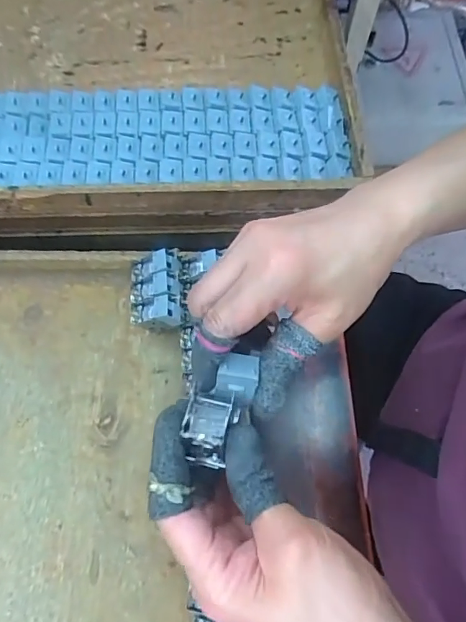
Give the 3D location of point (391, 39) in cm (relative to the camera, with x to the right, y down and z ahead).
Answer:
(38.9, -67.4, 114.7)

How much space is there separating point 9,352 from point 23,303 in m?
0.053

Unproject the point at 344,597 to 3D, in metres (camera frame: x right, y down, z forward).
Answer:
(0.048, 0.124, 0.217)

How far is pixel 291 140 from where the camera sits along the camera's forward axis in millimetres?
469

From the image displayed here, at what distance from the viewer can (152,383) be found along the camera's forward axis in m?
0.468

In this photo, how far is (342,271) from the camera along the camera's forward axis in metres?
0.251

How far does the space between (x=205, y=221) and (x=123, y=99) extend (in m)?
0.154

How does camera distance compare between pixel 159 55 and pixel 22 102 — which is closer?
pixel 22 102

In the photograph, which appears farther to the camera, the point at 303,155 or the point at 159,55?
the point at 159,55

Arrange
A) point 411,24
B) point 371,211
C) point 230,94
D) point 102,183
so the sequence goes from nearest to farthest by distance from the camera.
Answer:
point 371,211 → point 102,183 → point 230,94 → point 411,24

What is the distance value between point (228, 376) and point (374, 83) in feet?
3.624

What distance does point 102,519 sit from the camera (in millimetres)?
421

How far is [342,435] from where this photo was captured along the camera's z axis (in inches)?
18.90

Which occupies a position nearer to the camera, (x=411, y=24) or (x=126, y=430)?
(x=126, y=430)

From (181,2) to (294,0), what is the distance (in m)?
0.144

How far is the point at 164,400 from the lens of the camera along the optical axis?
0.463m

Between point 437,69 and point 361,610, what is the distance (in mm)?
1257

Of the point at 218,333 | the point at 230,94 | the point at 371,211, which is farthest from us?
the point at 230,94

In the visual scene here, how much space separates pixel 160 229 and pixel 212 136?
0.111 metres

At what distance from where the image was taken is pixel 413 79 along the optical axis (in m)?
1.134

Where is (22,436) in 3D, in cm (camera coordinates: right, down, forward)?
(-19.4, 11.4, 42.9)

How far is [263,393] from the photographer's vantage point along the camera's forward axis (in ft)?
0.862

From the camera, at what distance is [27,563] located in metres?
0.399
